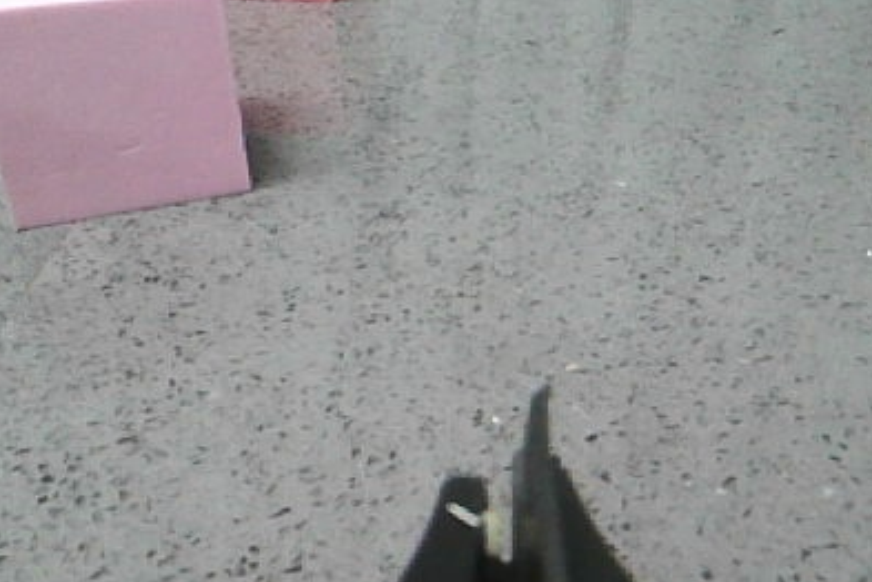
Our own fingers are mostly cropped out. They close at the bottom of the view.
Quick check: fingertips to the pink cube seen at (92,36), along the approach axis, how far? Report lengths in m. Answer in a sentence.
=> Along the tool axis, the pink cube seen at (92,36) sits beyond the tool tip by 0.175 meters.
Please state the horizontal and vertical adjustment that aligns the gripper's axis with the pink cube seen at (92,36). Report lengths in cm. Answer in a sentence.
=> The sideways and vertical offset from the gripper's axis to the pink cube seen at (92,36) is 10.2 centimeters to the left and 2.6 centimeters up.
